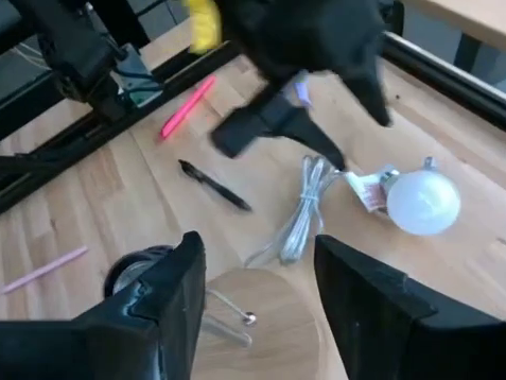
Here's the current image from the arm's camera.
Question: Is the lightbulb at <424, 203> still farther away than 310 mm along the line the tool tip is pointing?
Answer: No

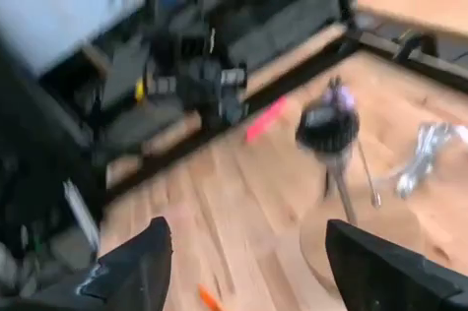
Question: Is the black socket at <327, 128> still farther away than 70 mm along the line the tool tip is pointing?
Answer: Yes

